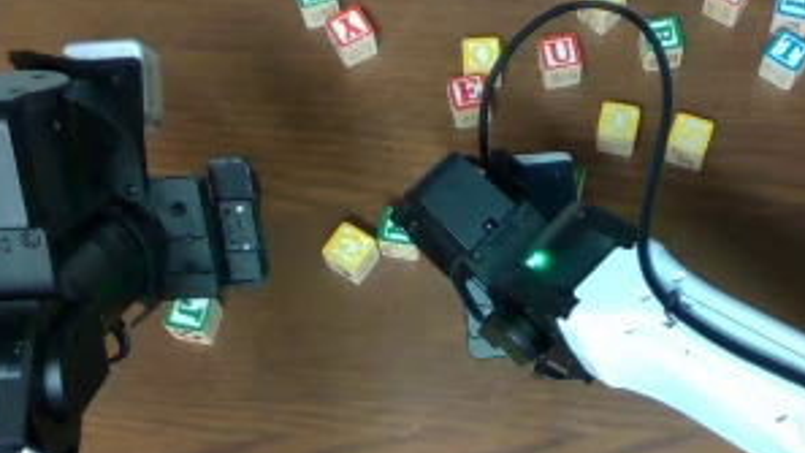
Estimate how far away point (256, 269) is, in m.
0.648
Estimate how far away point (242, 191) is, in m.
0.640
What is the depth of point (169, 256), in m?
0.627
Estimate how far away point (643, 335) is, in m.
0.569
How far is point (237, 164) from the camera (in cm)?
63.5
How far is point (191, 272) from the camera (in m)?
0.629
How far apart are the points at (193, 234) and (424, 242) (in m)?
0.137
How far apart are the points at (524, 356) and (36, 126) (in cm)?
25.5
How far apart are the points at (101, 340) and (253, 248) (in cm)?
14.2
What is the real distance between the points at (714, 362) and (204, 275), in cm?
26.4
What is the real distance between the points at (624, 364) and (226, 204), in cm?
22.1
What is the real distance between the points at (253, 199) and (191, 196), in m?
0.036
